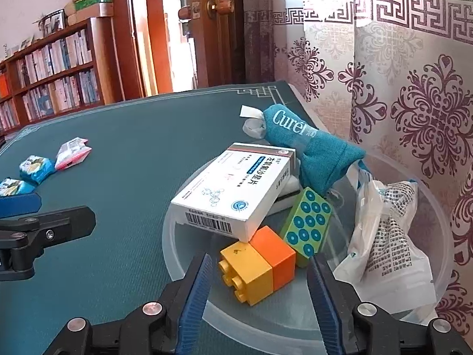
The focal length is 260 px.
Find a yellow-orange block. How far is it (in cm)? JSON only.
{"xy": [267, 242], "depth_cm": 17.0}
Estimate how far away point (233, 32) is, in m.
0.926
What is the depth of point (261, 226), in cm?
22.8
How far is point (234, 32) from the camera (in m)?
0.927
